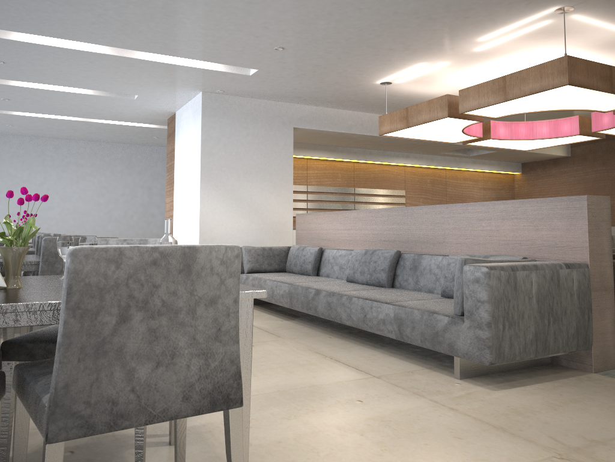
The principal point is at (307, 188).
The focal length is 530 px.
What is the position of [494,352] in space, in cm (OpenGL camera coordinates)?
(93, -81, -265)

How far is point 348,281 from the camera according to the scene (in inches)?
186

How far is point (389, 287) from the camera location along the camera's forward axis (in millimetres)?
4269

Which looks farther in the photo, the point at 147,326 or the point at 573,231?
the point at 573,231

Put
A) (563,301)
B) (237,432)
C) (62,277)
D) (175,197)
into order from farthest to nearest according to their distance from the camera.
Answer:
(175,197), (563,301), (62,277), (237,432)

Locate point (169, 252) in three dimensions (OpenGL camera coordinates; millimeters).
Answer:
(-297, -136, -1140)

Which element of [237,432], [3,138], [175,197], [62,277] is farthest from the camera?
[3,138]

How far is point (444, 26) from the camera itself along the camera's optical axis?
444 cm

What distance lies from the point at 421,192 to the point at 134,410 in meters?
8.90

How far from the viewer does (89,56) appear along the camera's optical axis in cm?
523

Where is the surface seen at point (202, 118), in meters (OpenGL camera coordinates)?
(-1.28, 0.86, -6.49)

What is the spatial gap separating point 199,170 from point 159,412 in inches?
216

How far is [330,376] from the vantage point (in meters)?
2.92

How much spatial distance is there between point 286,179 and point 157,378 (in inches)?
230

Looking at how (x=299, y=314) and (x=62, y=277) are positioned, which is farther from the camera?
(x=299, y=314)

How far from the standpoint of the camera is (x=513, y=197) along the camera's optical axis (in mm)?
10744

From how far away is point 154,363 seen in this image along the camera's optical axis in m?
1.13

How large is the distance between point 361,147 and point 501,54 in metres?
3.82

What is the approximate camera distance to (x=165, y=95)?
672 centimetres

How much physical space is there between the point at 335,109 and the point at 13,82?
4023 mm

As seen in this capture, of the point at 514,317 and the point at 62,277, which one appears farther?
the point at 514,317

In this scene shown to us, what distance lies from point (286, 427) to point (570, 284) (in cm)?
178

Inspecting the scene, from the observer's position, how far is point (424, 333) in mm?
3036
